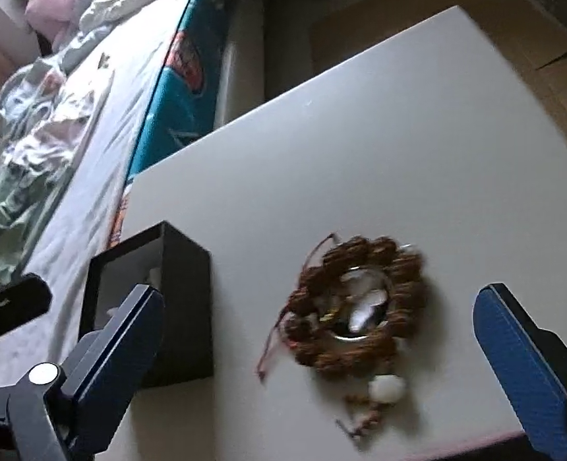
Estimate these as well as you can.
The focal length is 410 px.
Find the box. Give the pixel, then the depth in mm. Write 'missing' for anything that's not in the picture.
[173, 310], 283 mm
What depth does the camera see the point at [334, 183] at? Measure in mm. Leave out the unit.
315
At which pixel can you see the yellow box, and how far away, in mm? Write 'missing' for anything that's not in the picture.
missing
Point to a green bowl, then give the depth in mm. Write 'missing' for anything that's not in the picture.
missing
